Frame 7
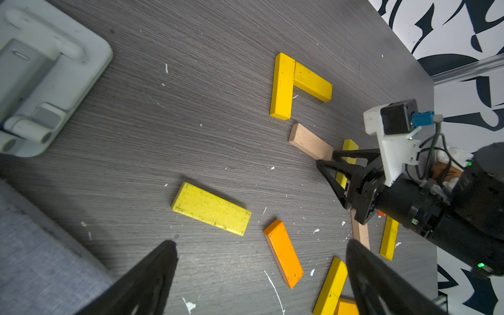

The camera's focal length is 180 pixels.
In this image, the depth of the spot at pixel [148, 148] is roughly 17.8 cm.
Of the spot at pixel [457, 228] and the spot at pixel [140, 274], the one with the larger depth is the spot at pixel [457, 228].
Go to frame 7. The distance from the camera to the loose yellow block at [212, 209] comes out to 19.4 cm.
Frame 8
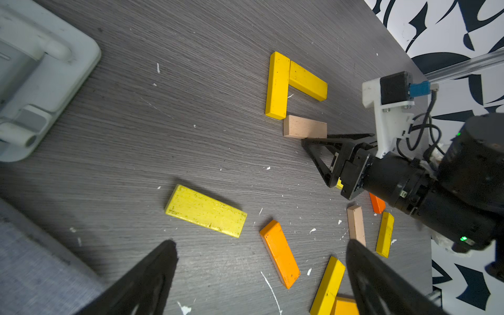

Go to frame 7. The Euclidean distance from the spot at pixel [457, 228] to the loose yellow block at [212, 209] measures 25.8 cm.
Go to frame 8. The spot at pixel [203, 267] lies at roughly 19.8 cm from the camera.
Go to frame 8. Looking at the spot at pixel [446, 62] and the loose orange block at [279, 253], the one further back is the spot at pixel [446, 62].
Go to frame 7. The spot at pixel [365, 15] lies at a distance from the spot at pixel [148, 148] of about 55.5 cm.
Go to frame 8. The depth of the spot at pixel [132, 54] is 17.5 cm.
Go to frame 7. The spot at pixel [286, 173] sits 26.8 cm from the camera.
